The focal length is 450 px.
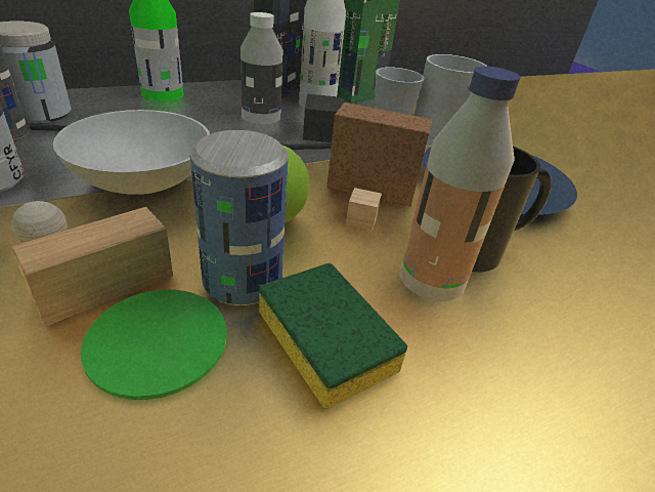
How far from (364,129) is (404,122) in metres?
0.042

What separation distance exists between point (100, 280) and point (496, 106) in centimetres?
30.5

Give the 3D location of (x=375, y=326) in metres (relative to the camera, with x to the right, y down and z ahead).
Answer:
(0.033, 0.056, 0.314)

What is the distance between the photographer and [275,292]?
0.331 m

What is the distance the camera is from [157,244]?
34.7cm

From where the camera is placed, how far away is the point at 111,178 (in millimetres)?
412

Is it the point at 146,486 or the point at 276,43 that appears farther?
the point at 276,43

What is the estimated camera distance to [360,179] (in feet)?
1.638

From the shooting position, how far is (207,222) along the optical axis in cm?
31.0

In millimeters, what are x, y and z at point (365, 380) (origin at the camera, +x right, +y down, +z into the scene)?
(25, 89, 295)

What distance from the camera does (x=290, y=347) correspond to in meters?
0.312

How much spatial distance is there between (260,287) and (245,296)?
19 mm

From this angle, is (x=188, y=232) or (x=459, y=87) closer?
(x=188, y=232)

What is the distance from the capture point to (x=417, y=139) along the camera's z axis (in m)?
0.456

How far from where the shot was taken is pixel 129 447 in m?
0.258

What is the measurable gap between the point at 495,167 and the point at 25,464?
13.24 inches

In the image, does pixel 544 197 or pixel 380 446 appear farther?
pixel 544 197

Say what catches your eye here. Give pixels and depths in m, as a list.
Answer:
- bottle [261,72]: 0.598 m
- box [377,152]: 0.475 m
- block [319,117]: 0.593 m
- sponge [331,333]: 0.305 m
